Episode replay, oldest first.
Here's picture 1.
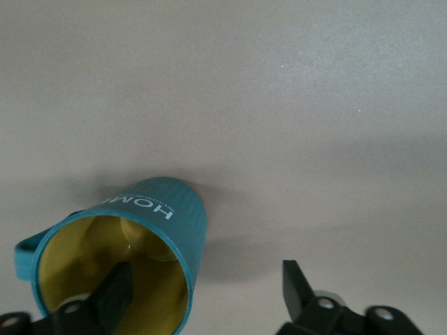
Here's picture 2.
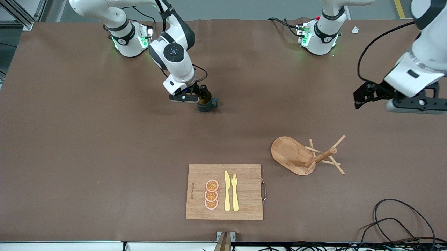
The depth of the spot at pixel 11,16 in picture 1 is 7.9 inches.
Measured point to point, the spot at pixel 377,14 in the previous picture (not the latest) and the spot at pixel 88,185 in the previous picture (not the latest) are 10.1 inches apart.
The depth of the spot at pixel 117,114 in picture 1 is 8.3 inches.
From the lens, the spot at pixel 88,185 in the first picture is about 8.7 inches away.
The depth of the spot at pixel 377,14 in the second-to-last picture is 7.6 inches.
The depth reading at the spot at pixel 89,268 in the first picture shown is 7.0 inches.
